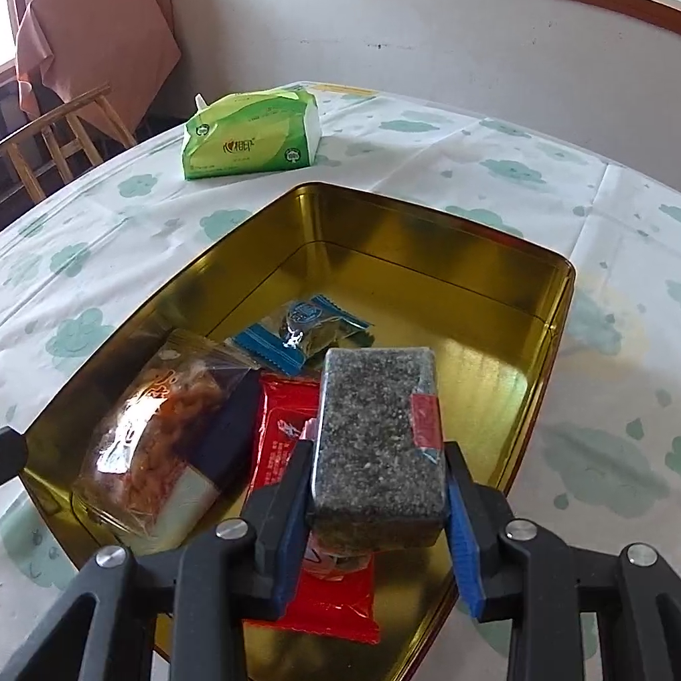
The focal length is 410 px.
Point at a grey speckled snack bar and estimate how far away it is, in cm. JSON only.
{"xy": [376, 487], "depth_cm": 10.1}
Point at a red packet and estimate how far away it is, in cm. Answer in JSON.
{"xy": [332, 605], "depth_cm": 12.7}
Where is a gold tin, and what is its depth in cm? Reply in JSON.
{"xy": [450, 285], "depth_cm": 25.3}
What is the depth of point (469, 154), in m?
0.39
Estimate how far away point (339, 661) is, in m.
0.12
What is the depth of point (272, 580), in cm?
6.9
